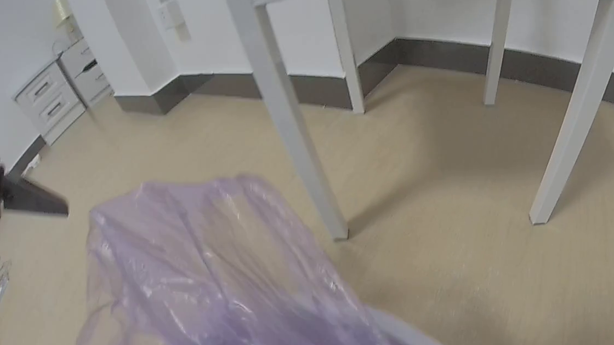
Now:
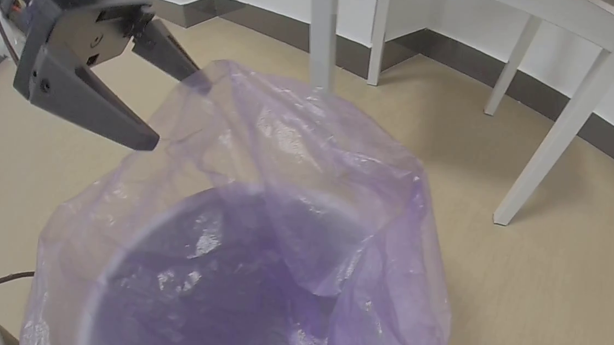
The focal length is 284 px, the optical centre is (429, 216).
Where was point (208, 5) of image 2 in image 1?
[178, 86]
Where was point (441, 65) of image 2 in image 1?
[425, 70]
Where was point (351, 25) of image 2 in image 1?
[313, 61]
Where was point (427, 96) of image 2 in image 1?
[420, 107]
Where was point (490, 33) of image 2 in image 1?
[463, 19]
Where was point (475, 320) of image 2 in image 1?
[541, 342]
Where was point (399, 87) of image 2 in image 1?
[388, 107]
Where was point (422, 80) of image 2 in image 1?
[410, 91]
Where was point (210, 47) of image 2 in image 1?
[192, 128]
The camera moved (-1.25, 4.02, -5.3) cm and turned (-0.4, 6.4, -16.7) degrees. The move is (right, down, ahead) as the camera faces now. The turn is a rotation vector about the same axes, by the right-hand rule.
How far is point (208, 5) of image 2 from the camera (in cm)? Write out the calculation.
Match in image 1: (178, 86)
Lens distortion: too large to triangulate
Depth by eye ≈ 74.4 cm
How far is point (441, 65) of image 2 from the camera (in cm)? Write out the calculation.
Match in image 1: (425, 70)
Lens distortion: too large to triangulate
Depth by eye ≈ 86.9 cm
